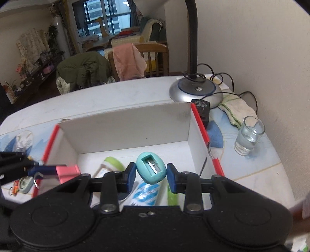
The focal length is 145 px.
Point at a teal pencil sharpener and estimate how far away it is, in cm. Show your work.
Location: (151, 169)
Opposite edges: (139, 174), (162, 160)
Apparent size = sqrt((162 - 139)**2 + (174 - 160)**2) = 27 px
True size ~ 2.7 cm
Distance from the camera = focal length * true size / apparent size = 145 * 2.7 / 27 = 14.5 cm
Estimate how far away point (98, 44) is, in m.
2.772
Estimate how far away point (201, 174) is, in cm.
23.8
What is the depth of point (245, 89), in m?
0.456
